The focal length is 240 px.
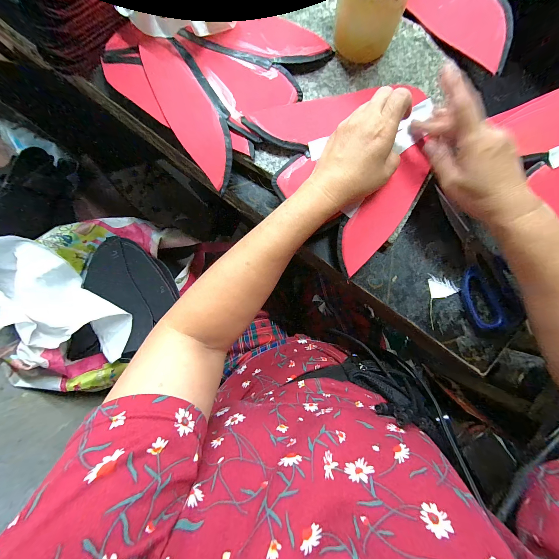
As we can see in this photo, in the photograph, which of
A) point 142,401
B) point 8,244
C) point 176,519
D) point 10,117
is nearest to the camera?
point 176,519

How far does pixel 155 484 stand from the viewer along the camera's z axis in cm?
14.3

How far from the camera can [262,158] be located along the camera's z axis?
29.8 cm

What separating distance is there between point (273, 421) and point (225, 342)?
94mm

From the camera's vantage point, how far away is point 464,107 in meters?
0.22

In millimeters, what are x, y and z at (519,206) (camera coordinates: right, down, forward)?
(225, -68, 221)

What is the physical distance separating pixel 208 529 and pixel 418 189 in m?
0.37

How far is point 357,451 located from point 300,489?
68mm

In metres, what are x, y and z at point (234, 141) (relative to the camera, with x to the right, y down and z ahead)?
(-0.055, -0.170, 0.291)

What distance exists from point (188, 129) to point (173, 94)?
50 millimetres

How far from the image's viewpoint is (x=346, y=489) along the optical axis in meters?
0.18

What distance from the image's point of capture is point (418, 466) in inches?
7.60

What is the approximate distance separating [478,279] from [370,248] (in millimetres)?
142

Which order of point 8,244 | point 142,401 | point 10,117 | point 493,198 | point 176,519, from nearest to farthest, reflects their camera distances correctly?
point 176,519, point 142,401, point 493,198, point 8,244, point 10,117

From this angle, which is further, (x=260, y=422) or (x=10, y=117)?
(x=10, y=117)

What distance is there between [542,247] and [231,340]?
31.6 cm

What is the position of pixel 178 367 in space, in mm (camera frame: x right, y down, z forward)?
(-86, 75, 201)

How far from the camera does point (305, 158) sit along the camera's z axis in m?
0.29

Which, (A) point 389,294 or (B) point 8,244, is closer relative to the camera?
(A) point 389,294

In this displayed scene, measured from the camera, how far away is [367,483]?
0.19 m

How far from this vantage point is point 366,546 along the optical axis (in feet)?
0.47

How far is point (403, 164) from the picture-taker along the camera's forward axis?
0.29 metres

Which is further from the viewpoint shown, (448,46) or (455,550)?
(448,46)
